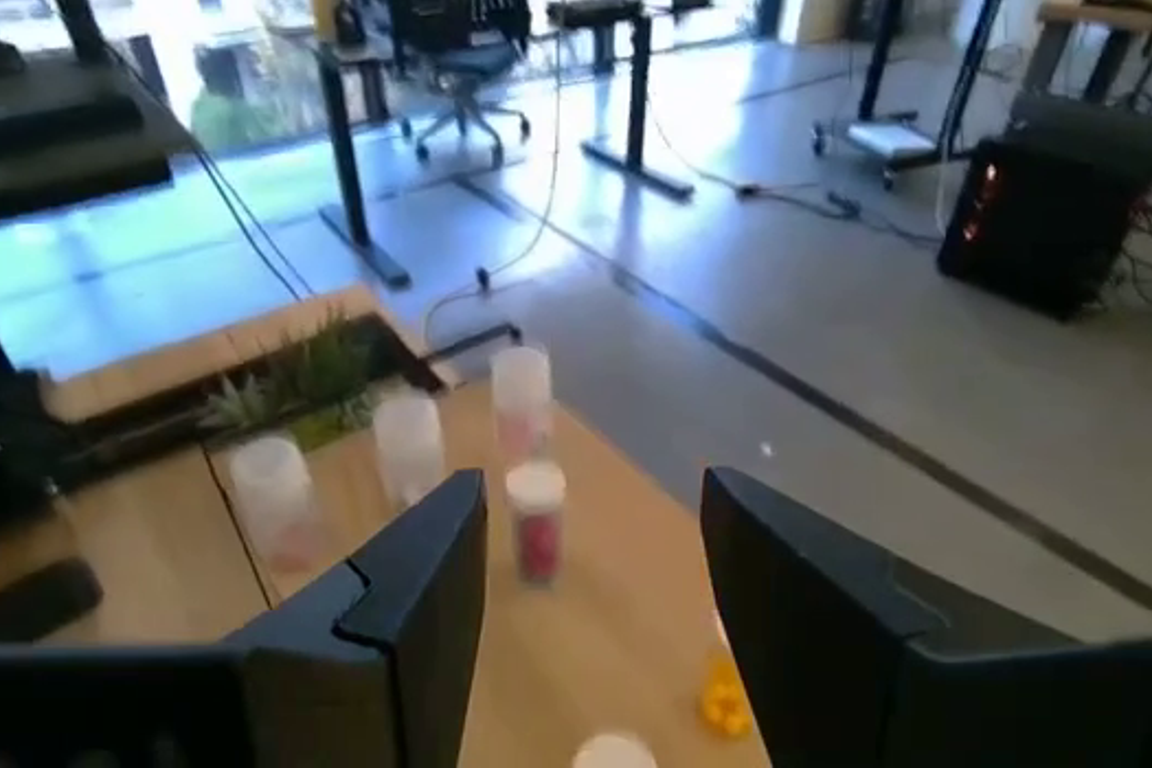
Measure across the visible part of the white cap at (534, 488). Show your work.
Real size ≈ 2.6 cm
Edge pixels: (505, 488), (565, 488)
Apparent size = 565 - 505 = 60 px
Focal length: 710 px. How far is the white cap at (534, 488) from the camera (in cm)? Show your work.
Distance from the camera = focal length * real size / apparent size = 710 * 2.6 / 60 = 30.8 cm
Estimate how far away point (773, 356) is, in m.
2.152
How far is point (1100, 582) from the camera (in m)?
1.472
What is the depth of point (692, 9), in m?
2.662
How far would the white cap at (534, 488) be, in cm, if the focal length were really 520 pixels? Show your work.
Distance from the camera = focal length * real size / apparent size = 520 * 2.6 / 60 = 22.5 cm
